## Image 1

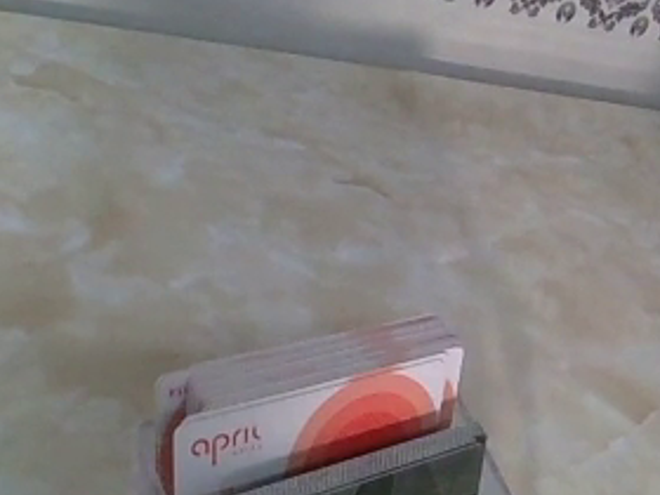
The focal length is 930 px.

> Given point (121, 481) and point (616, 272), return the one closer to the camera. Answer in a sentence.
Of point (121, 481) and point (616, 272), the one in front from the camera's view is point (121, 481).
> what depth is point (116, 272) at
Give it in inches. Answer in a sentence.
Measured from the camera, point (116, 272) is 14.9 in away.
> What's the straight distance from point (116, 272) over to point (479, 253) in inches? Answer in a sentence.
Measured in 3D, the distance from point (116, 272) to point (479, 253) is 6.9 in.
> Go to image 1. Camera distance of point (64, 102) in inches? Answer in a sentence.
Measured from the camera, point (64, 102) is 17.7 in away.
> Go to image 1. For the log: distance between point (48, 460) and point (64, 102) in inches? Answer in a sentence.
The actual distance between point (48, 460) and point (64, 102) is close to 7.9 in.
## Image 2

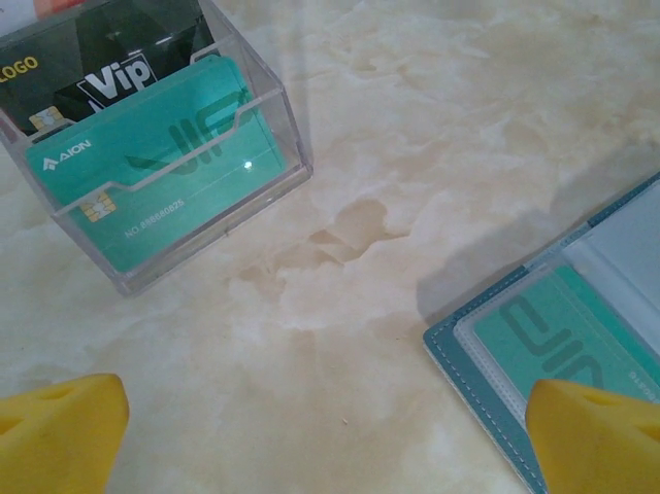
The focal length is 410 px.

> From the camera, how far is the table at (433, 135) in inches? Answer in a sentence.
The range from the camera to the table at (433, 135) is 8.5 in.
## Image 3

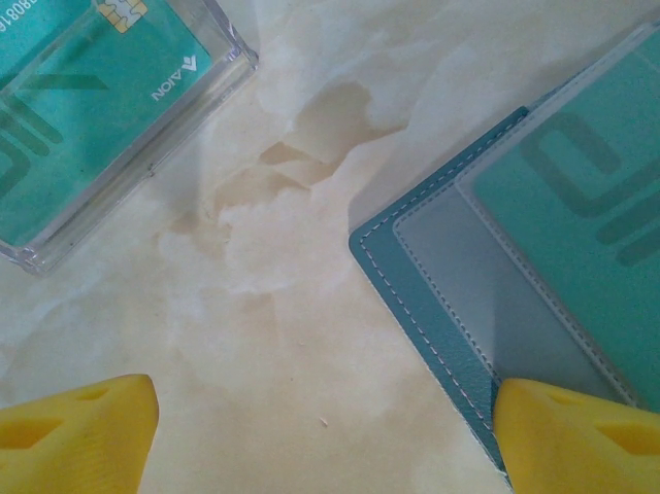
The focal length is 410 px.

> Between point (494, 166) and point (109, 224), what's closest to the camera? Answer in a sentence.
The nearer to the camera, of point (494, 166) and point (109, 224), is point (494, 166).
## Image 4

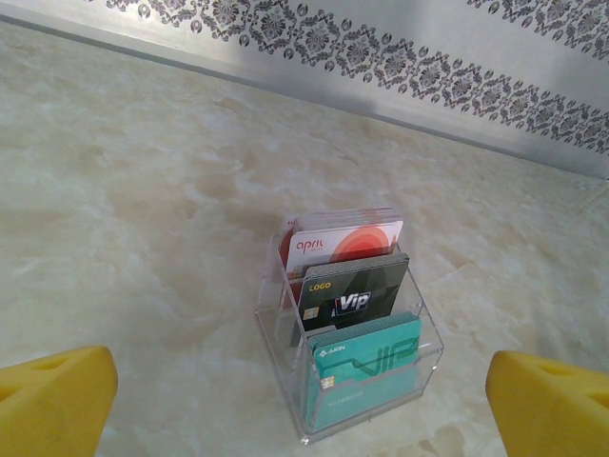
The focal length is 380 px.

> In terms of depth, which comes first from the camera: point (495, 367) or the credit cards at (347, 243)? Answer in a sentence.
Measured from the camera, the closer of point (495, 367) and the credit cards at (347, 243) is point (495, 367).
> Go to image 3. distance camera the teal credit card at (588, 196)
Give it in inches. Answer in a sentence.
Measured from the camera, the teal credit card at (588, 196) is 3.9 in away.
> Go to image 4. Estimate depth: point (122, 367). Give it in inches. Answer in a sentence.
Along the camera's viewing axis, point (122, 367) is 8.8 in out.
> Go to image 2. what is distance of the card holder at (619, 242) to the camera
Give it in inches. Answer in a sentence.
From the lens, the card holder at (619, 242) is about 7.0 in away.
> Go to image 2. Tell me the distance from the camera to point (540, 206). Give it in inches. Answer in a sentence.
Measured from the camera, point (540, 206) is 7.8 in away.
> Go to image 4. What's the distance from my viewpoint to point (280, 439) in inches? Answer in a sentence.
Looking through the camera, point (280, 439) is about 8.9 in away.
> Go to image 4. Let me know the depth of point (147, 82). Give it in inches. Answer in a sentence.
Point (147, 82) is at a depth of 16.5 in.
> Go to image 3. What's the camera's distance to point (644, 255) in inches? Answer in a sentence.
The image puts point (644, 255) at a depth of 3.6 in.
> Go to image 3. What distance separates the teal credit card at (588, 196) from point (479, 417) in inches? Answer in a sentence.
distance from the teal credit card at (588, 196) to point (479, 417) is roughly 2.4 in
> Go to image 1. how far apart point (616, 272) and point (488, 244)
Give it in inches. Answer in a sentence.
The distance from point (616, 272) to point (488, 244) is 2.8 in.
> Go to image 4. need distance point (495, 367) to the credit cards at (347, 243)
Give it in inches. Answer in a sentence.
Taking depth into account, point (495, 367) and the credit cards at (347, 243) are 6.5 in apart.
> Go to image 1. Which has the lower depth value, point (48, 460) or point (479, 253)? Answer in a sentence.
When point (48, 460) and point (479, 253) are compared by distance to the camera, the closer is point (48, 460).
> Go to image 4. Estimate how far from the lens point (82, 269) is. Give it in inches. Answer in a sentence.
From where the picture was taken, point (82, 269) is about 9.9 in away.
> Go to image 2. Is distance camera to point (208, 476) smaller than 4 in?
No
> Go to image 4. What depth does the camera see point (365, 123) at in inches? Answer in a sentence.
The distance from the camera to point (365, 123) is 20.9 in.
